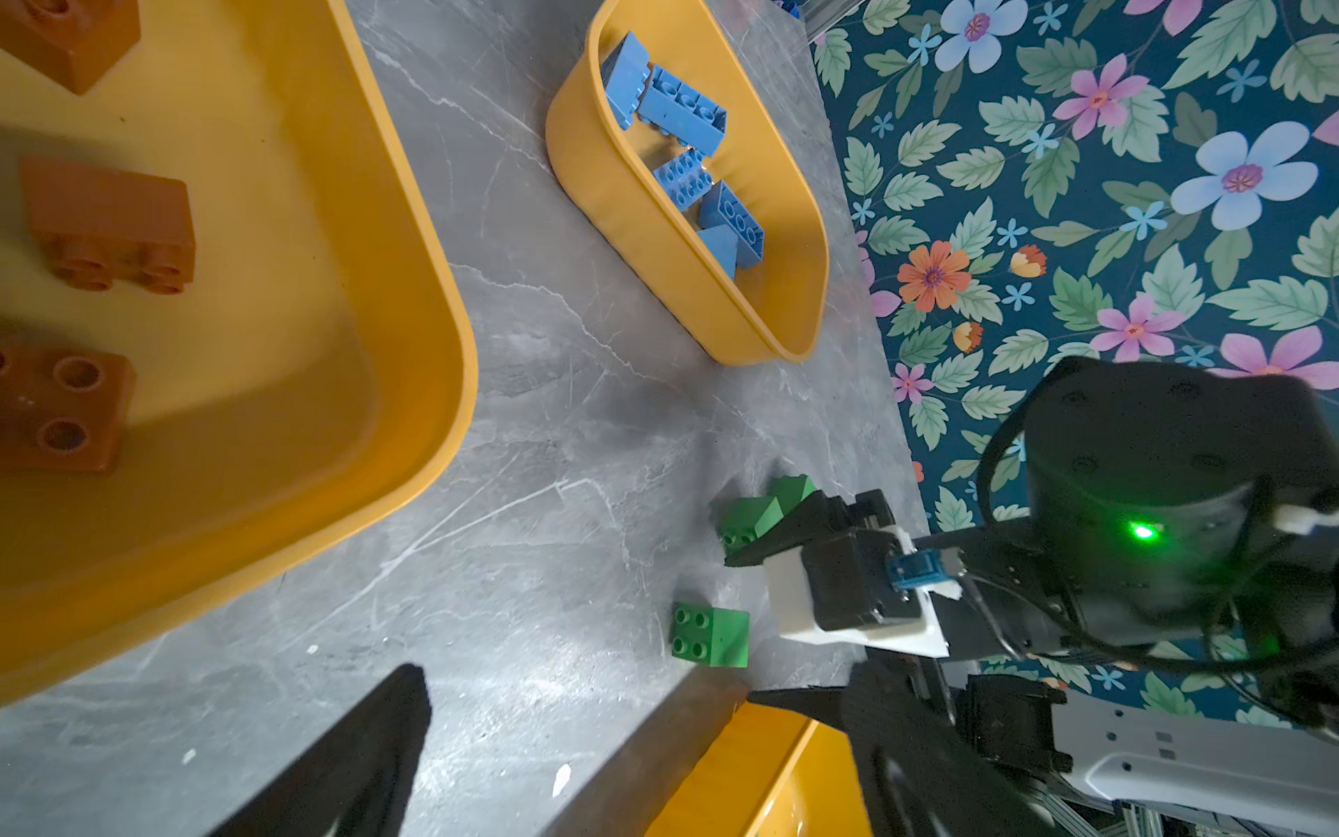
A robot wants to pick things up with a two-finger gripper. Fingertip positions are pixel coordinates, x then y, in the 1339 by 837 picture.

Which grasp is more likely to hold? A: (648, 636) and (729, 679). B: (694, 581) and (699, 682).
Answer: B

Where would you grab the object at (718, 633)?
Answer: [[695, 678], [704, 588]]

